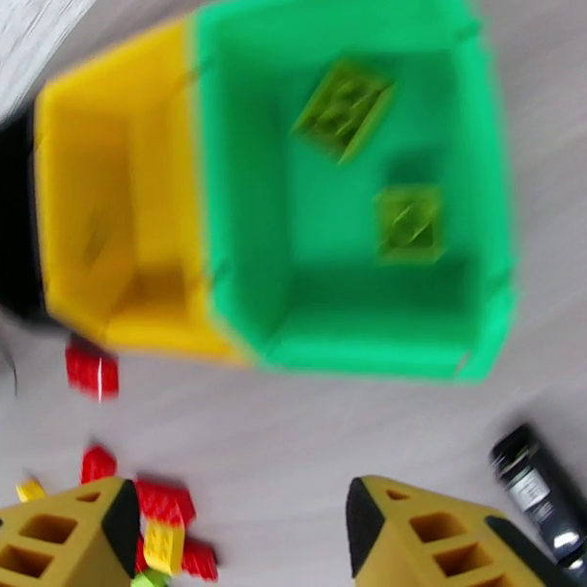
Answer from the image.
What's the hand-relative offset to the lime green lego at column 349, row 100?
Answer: 4.9cm right, 8.9cm up and 15.0cm forward to reach the lime green lego at column 349, row 100.
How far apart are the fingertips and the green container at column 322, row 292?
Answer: Approximately 15.1cm.
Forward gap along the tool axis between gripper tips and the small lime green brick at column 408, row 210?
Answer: 11.7cm forward.
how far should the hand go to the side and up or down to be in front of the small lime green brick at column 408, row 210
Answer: Slide 7.2cm right and 4.0cm up.
